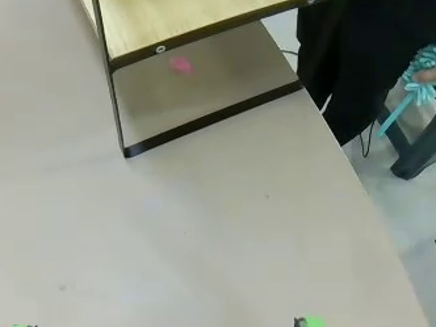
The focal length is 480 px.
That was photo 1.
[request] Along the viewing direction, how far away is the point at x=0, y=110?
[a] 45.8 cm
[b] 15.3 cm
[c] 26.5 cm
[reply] [a] 45.8 cm
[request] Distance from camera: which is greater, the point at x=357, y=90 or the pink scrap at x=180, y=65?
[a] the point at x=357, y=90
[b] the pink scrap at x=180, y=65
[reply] [a] the point at x=357, y=90
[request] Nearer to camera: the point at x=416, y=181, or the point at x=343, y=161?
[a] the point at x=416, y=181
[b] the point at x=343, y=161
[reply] [b] the point at x=343, y=161
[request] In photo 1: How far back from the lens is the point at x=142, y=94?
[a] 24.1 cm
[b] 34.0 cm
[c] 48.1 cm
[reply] [c] 48.1 cm
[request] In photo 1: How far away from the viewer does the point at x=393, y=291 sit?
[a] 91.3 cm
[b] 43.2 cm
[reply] [b] 43.2 cm
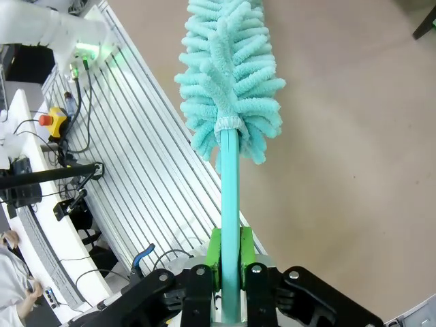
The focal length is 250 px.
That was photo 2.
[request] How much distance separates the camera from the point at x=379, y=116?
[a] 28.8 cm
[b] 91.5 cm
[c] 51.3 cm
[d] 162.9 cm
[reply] [a] 28.8 cm
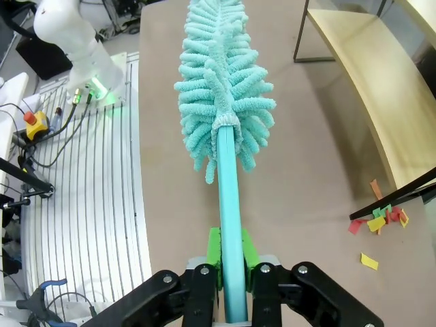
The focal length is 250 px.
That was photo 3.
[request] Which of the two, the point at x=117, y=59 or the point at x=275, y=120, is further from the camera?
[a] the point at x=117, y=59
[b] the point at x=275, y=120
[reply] [a] the point at x=117, y=59
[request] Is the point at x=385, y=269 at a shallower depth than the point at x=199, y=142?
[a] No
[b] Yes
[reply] [a] No
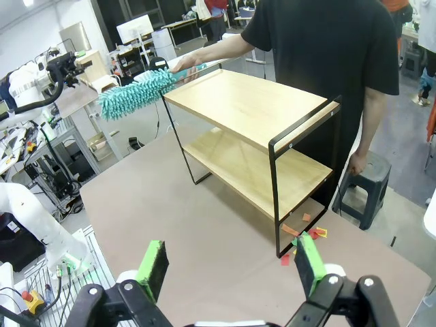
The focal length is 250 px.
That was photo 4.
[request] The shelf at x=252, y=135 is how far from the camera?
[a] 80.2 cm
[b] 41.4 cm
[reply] [b] 41.4 cm
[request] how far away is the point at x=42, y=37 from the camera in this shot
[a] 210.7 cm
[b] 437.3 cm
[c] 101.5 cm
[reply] [b] 437.3 cm
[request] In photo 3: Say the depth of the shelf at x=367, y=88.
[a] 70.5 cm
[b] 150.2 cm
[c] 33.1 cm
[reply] [c] 33.1 cm
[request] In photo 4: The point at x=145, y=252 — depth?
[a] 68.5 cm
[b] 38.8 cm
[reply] [a] 68.5 cm
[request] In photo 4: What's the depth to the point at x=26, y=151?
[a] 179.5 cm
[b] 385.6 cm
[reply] [a] 179.5 cm
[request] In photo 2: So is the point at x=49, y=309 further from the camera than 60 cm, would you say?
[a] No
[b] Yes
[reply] [b] Yes
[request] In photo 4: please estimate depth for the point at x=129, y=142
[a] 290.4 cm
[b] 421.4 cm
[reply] [a] 290.4 cm
